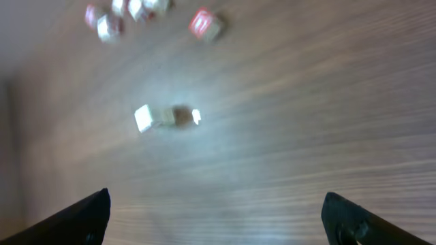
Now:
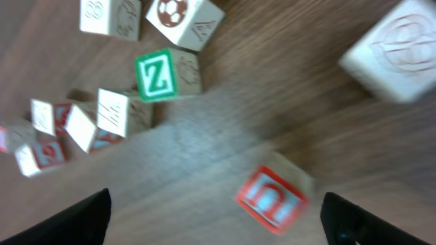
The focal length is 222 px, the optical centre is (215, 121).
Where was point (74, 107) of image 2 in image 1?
out of view
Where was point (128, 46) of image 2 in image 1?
out of view
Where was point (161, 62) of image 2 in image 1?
out of view
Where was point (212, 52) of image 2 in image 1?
out of view
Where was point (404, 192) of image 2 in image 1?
[246, 31]
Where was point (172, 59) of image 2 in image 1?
out of view
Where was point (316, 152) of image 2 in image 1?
[222, 19]
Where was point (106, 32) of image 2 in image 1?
out of view
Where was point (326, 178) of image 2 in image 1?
[223, 29]
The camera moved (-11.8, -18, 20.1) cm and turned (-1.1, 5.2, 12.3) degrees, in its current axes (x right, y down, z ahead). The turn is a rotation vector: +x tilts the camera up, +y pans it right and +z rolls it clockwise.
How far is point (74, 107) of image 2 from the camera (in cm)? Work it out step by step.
Same point in image 1: out of view, so can't triangulate
Estimated depth ~ 18.4 cm
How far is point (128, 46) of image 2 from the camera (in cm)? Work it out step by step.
Same point in image 1: out of view, so can't triangulate
Estimated depth ~ 19.1 cm
